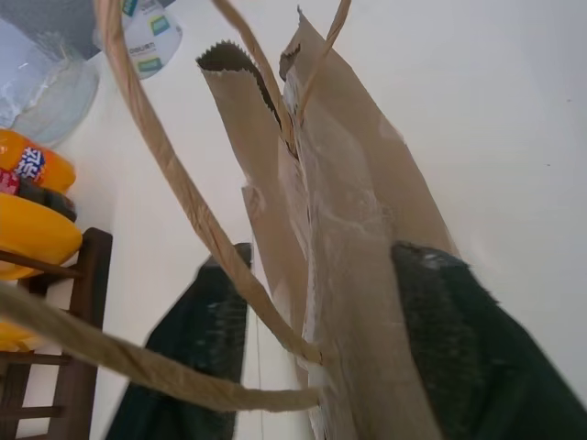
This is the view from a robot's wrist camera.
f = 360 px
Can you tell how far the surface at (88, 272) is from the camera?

32.5 centimetres.

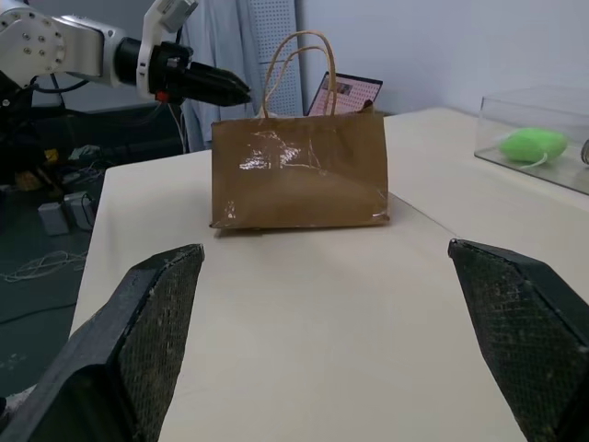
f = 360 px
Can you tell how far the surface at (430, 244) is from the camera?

37.7 centimetres.

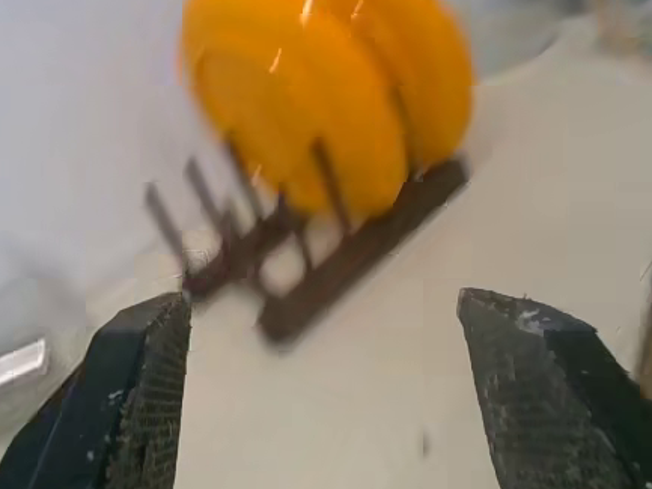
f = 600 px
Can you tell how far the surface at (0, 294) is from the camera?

45.6 centimetres.

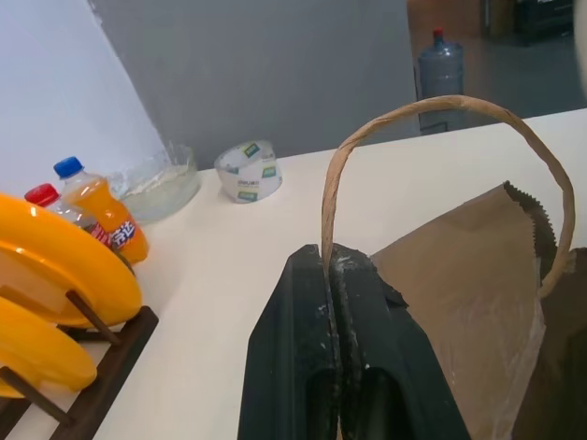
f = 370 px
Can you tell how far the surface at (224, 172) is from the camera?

52.4 centimetres.

